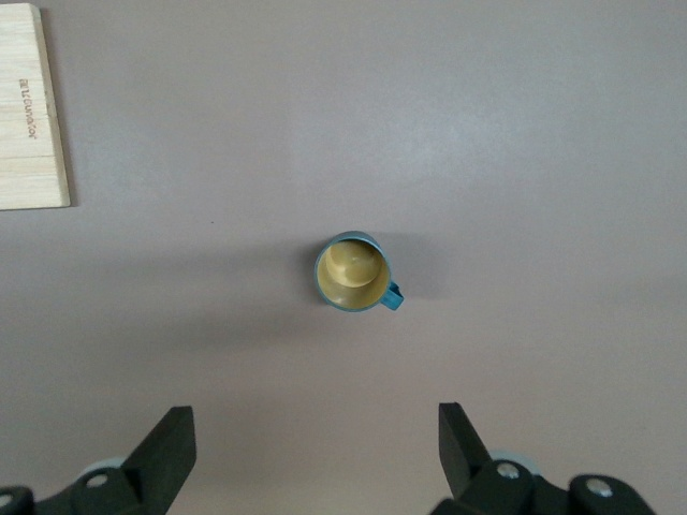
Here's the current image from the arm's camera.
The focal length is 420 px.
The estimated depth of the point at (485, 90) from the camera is 50.2 cm.
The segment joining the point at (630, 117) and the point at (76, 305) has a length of 75.6 cm.
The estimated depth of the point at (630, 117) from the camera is 50.3 cm.
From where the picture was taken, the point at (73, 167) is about 53.0 cm away.
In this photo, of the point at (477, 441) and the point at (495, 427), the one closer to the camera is the point at (477, 441).
